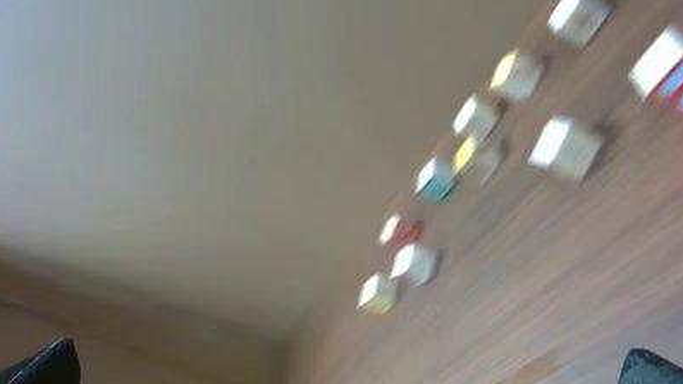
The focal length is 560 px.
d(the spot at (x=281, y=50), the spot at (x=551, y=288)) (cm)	43.4
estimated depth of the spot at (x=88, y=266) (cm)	106.7
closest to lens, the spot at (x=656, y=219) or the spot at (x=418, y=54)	spot at (x=656, y=219)
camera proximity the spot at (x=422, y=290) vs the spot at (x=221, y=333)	spot at (x=422, y=290)
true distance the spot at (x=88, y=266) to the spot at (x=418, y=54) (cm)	77.1
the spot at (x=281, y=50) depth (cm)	66.8
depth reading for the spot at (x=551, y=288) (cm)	37.0
